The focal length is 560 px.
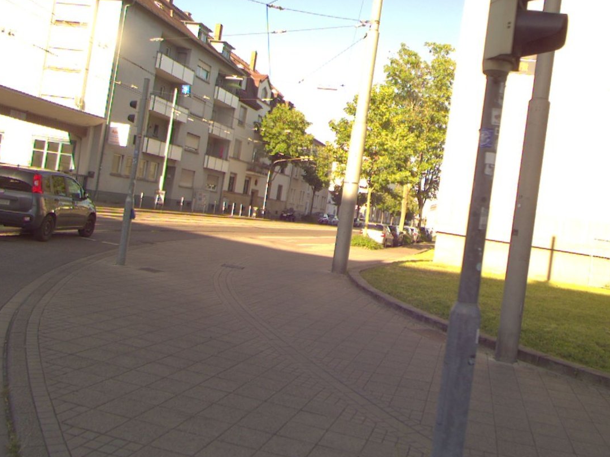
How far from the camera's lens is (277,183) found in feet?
213

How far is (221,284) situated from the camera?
10.5 m

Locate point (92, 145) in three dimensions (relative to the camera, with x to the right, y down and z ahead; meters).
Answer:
(-12.93, -4.93, 35.49)

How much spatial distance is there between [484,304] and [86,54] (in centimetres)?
3195

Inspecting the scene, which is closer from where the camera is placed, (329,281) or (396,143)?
(329,281)

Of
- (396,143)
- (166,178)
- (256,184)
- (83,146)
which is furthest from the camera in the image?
(256,184)

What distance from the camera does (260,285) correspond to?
10970 millimetres

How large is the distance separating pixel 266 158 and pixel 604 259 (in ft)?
143

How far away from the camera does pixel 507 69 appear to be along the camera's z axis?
2.49 metres

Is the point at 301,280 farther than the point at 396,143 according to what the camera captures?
No

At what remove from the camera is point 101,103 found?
116 feet

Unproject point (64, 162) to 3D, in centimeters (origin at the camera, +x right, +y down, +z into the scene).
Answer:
(-1678, -451, 4089)

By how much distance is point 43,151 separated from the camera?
3915 cm

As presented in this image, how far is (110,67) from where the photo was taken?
35249mm

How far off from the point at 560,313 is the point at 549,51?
9816mm

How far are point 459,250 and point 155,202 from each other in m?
22.9

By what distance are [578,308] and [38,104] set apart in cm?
2778

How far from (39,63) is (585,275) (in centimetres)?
3380

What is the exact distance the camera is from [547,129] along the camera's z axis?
669 cm

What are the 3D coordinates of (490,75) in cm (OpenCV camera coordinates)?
(90, -71, 259)

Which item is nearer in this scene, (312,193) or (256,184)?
(256,184)

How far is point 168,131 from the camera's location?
145 feet

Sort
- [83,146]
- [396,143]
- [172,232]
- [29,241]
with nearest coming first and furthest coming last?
[29,241] → [172,232] → [396,143] → [83,146]
